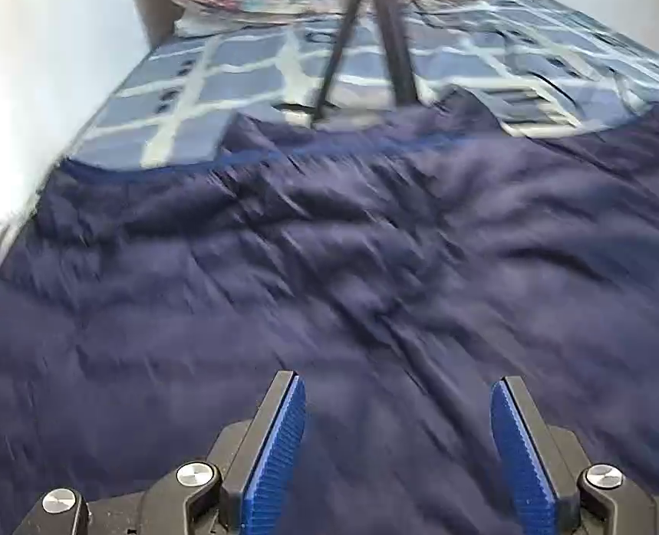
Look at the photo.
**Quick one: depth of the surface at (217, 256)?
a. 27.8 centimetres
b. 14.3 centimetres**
a

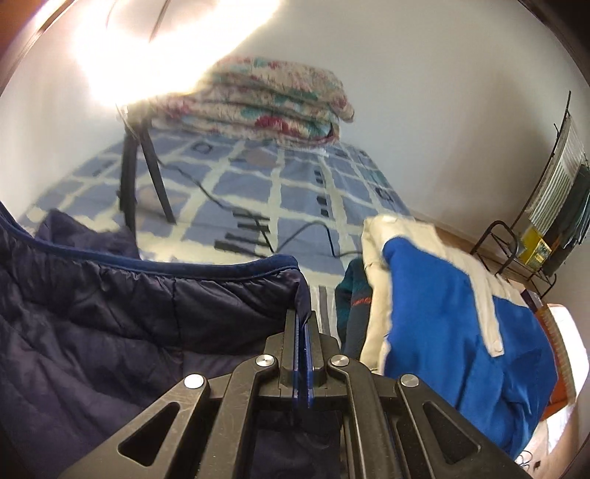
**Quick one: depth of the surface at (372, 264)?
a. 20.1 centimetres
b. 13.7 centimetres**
a

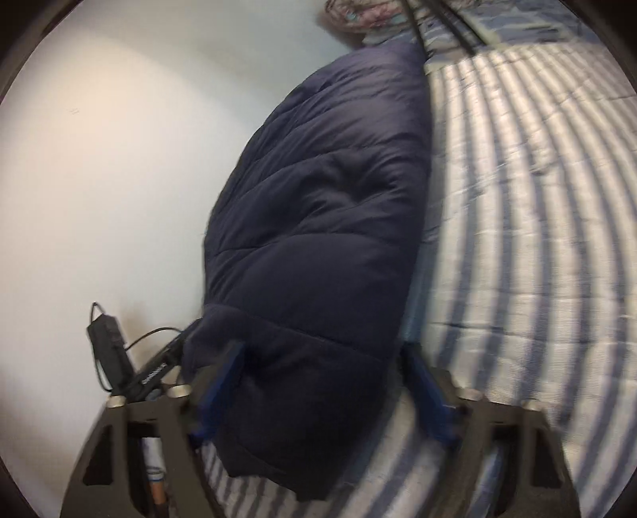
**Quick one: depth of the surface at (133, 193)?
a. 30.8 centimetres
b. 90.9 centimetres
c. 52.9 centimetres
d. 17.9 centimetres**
a

